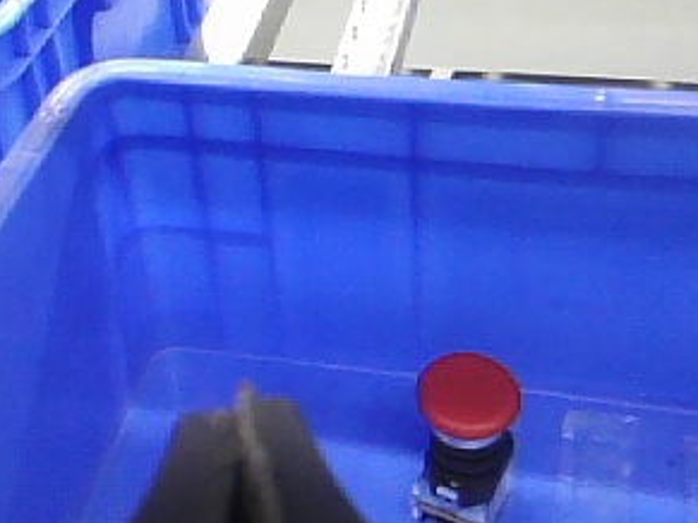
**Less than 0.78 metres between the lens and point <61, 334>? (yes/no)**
yes

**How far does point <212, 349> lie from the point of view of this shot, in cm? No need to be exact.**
57 centimetres

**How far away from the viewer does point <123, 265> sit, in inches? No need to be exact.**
21 inches

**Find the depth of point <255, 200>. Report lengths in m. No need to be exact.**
0.50 metres

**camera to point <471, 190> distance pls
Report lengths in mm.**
479 millimetres

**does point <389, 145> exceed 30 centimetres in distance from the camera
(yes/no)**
yes

